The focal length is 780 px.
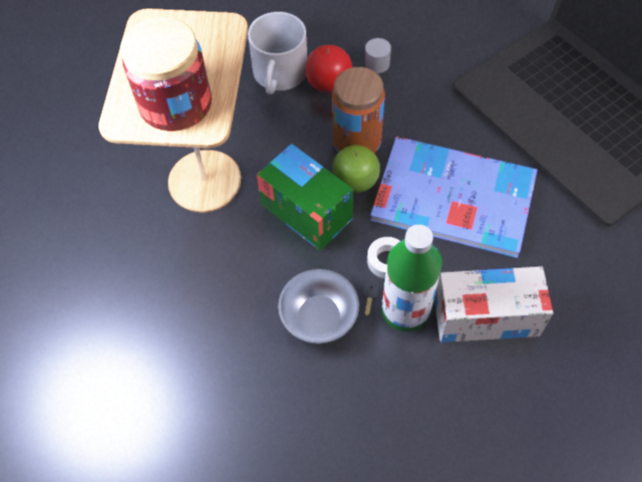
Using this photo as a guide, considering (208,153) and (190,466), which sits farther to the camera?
(208,153)

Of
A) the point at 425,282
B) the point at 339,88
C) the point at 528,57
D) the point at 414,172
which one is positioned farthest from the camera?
the point at 528,57

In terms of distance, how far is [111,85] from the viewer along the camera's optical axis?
93.2cm

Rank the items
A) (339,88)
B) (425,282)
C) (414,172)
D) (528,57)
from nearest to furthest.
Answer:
(425,282)
(339,88)
(414,172)
(528,57)

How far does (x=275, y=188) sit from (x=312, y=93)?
0.246 m

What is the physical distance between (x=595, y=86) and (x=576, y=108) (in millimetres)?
57

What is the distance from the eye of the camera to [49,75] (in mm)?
1253

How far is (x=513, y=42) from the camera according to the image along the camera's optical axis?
49.95 inches

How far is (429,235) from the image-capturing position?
2.849ft

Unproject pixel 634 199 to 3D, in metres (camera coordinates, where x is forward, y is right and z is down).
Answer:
(1.103, 0.444, -0.059)

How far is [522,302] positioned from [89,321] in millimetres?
563

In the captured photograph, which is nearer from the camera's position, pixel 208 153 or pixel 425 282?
pixel 425 282

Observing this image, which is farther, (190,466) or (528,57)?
(528,57)

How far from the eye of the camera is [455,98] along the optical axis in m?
1.214

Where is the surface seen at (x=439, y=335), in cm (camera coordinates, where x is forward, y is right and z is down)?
(101.7, 15.5, 12.4)

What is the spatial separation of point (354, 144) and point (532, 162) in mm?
267

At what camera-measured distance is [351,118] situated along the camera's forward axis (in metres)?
1.074

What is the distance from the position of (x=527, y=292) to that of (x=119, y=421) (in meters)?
0.532

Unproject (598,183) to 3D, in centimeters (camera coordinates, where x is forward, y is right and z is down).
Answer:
(111.8, 39.8, -8.3)

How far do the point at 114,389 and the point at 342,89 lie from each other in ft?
1.626

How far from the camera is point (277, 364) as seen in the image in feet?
3.299

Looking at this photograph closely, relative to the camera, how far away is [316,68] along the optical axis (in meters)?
1.175

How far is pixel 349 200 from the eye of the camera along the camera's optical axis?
3.465 ft
